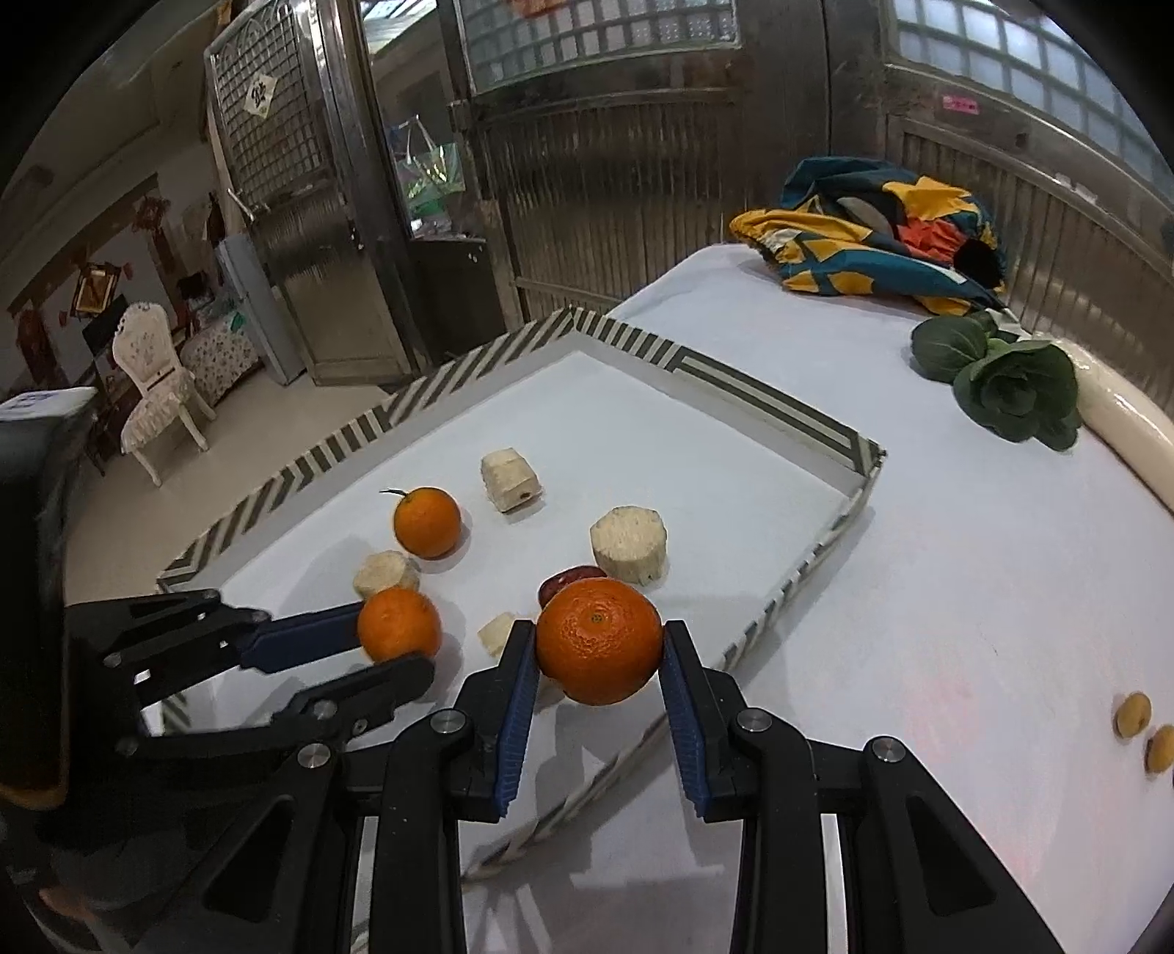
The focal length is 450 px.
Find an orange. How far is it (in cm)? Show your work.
Pixel: (601, 637)
Edges: (554, 597), (645, 682)
Size in pixels = sqrt((645 - 554)^2 + (682 - 597)^2) = 125 px
Real size: about 3.2 cm
Depth = focal length * real size / size in pixels = 450 * 3.2 / 125 = 11.5 cm
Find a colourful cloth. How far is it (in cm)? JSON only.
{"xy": [853, 227], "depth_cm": 31.1}
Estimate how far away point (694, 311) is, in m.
0.344
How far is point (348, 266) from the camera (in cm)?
146.2
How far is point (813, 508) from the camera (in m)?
0.197
